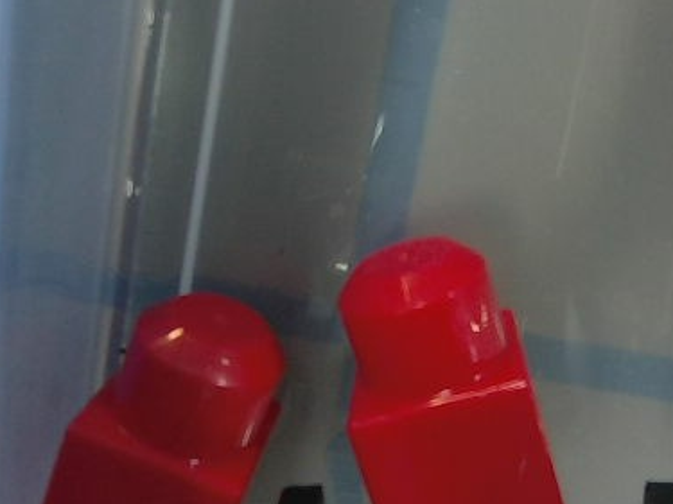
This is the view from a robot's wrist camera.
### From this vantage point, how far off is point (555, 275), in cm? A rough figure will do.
17 cm

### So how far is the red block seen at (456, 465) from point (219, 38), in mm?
90 mm

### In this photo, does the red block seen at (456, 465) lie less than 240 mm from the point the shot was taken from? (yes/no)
yes

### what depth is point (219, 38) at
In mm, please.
161 mm

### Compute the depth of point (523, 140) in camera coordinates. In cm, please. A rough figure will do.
16 cm

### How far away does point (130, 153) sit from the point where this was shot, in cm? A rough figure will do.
17 cm

